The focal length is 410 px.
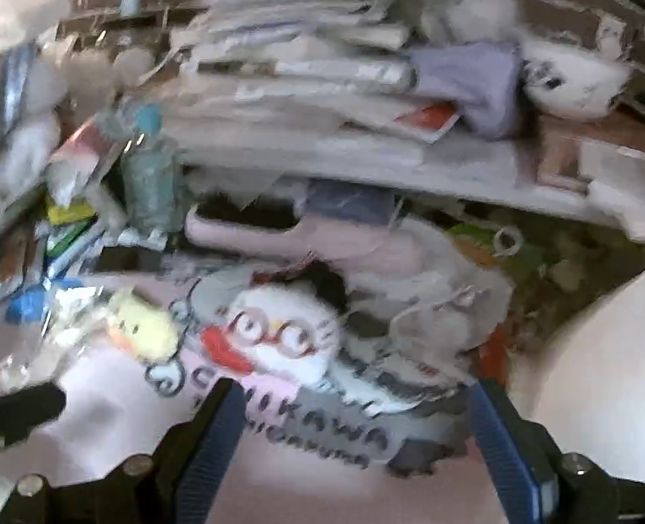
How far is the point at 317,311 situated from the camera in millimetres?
224

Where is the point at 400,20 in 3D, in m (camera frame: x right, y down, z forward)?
(0.073, -0.245, 0.350)

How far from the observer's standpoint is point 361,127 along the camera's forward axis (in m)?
0.319

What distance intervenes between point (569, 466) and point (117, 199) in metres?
0.355

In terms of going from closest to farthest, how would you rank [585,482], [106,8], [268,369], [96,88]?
[585,482], [268,369], [96,88], [106,8]

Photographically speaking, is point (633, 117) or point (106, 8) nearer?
point (633, 117)

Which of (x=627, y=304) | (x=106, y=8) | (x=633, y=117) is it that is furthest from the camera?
(x=106, y=8)

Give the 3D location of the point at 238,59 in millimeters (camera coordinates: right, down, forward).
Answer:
(-88, -205, 367)

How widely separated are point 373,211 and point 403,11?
23.8 cm

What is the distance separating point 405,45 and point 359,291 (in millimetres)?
246

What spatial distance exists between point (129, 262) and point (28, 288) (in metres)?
0.091

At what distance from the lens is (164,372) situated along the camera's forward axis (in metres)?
0.231

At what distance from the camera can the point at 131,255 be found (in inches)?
12.25

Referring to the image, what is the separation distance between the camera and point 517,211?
14.23 inches

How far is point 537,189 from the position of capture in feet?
0.899

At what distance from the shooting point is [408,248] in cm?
30.5

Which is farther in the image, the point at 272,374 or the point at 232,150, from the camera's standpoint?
the point at 232,150

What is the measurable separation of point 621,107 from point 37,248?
0.605 metres

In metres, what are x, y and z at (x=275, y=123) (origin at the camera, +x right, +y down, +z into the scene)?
(-0.042, -0.120, 0.336)

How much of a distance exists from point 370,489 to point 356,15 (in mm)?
350

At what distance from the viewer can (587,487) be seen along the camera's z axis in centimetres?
5.8

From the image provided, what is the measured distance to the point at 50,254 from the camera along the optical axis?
0.295m

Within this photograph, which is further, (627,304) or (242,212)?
(242,212)
